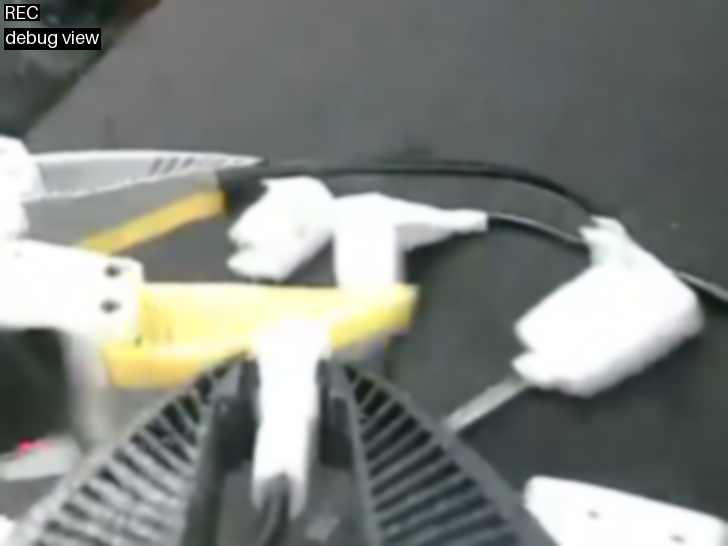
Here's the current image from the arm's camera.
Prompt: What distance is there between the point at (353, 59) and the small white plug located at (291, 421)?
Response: 32.2 cm.

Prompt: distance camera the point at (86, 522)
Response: 8.6 cm.

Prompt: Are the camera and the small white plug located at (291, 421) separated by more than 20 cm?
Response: No.

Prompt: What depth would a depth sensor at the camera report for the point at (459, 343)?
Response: 28.1 cm.

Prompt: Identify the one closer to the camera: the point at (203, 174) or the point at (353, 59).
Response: The point at (203, 174).

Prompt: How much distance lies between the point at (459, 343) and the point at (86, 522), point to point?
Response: 20.7 cm.

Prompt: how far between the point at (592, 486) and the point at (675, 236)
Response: 9.3 cm.

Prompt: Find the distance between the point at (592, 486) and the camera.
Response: 23.3 cm.

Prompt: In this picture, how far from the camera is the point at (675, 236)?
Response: 26.6 cm.

